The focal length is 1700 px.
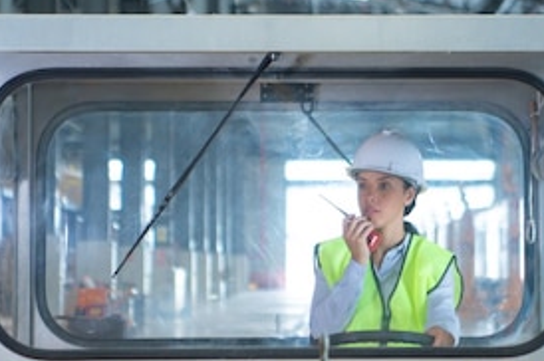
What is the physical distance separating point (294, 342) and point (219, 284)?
0.81 feet

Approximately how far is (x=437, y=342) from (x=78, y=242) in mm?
996

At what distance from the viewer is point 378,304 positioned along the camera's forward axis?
456cm

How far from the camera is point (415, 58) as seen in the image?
4450 millimetres

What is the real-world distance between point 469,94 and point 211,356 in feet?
3.18

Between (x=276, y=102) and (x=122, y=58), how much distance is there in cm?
42

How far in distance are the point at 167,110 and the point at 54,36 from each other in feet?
1.39

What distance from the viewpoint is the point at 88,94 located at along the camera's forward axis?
15.0 feet

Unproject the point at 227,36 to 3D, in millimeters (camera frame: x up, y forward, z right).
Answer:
(356, 4237, -110)

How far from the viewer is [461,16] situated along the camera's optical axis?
14.0 ft

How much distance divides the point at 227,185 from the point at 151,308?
0.38 metres

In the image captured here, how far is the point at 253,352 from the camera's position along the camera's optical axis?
14.5 feet

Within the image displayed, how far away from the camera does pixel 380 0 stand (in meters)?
44.3

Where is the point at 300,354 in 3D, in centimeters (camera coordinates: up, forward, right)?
(-45, 442, 7)

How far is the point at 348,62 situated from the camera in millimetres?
4484

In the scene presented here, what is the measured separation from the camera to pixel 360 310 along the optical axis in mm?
4534

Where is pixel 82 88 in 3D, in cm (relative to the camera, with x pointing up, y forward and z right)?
(25, 457, -50)

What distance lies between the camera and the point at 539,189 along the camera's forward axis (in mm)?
4466
